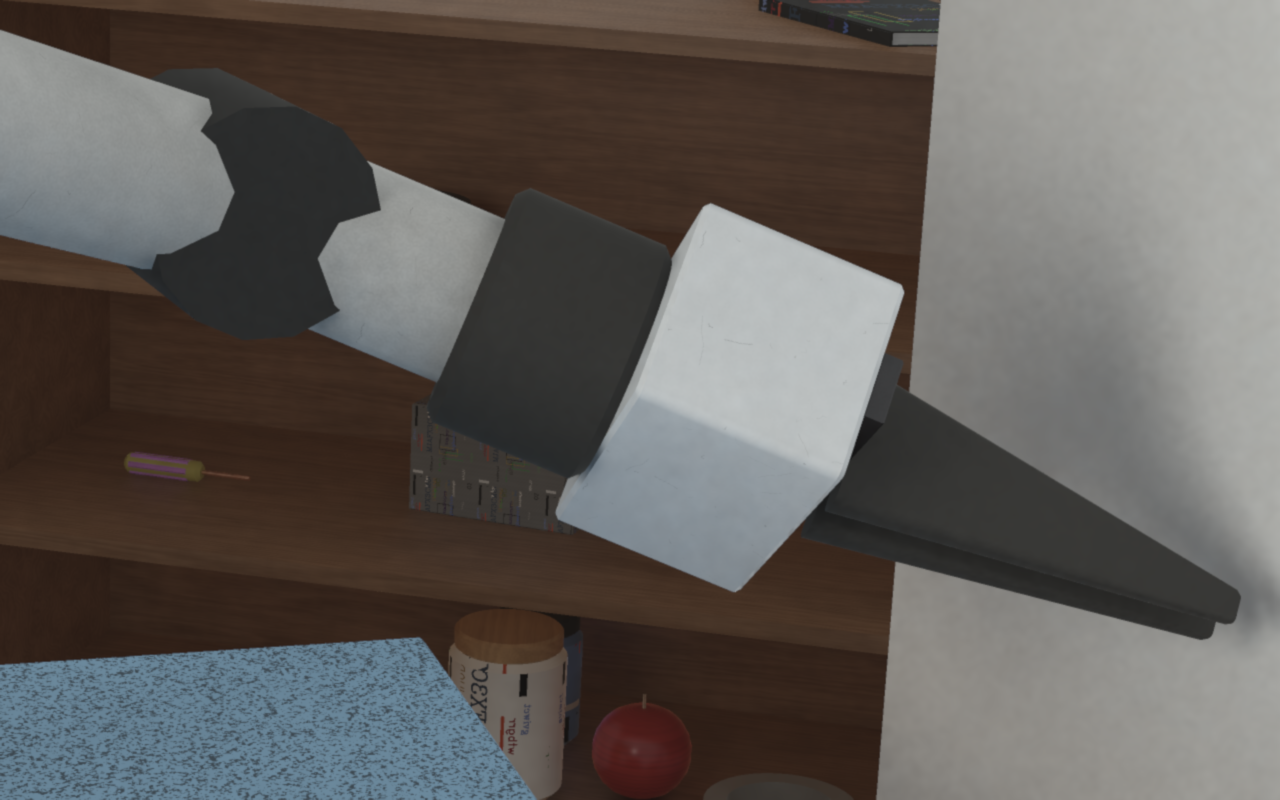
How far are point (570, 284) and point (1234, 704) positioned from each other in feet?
0.794

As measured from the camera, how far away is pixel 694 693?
6.819 feet

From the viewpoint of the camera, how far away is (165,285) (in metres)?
0.678

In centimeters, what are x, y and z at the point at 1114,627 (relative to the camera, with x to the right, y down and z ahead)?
(15.1, 7.2, 84.3)

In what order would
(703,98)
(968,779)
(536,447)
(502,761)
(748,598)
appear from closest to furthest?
(536,447)
(502,761)
(968,779)
(748,598)
(703,98)

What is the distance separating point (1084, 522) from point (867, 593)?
3.496ft

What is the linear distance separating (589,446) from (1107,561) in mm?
146

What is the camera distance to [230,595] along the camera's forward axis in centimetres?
214.6

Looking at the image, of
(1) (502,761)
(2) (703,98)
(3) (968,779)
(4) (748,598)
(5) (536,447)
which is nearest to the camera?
(5) (536,447)

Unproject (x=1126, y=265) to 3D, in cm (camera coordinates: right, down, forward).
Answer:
(15.2, -4.2, 82.8)

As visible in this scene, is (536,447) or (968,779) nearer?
(536,447)

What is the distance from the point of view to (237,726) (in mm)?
847

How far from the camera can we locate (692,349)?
67.4 cm

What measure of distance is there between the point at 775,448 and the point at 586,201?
52.87 inches

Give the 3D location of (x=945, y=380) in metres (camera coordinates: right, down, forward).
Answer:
(0.110, -0.007, 0.955)

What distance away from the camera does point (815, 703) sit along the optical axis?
2058 millimetres

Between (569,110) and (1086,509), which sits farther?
(569,110)

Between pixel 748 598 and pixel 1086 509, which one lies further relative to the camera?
pixel 748 598

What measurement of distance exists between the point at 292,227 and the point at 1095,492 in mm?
297

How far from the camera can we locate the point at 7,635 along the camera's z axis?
1.985 m

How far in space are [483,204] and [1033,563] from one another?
1.335m

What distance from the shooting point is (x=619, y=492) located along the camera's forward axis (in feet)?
2.372

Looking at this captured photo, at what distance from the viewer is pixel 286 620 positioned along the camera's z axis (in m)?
2.141
